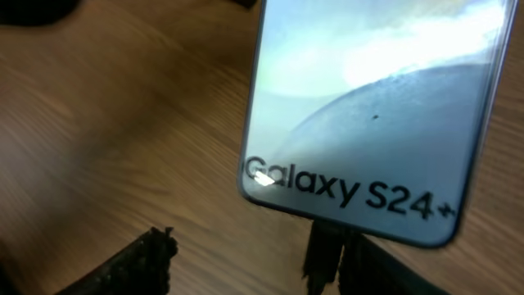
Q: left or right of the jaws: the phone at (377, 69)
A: right
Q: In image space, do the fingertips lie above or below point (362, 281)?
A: above
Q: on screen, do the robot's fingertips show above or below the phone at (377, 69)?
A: below
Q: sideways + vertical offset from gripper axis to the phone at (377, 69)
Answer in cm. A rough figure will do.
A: 4 to the right; 6 up
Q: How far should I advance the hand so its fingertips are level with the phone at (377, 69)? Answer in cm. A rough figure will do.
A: 1
